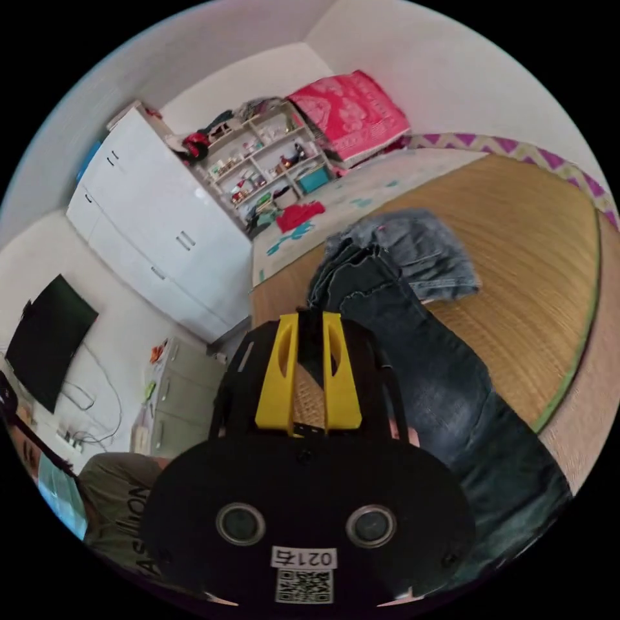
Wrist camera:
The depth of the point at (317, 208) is 5.1 feet.
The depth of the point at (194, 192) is 4.8 feet.
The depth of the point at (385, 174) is 4.6 feet.
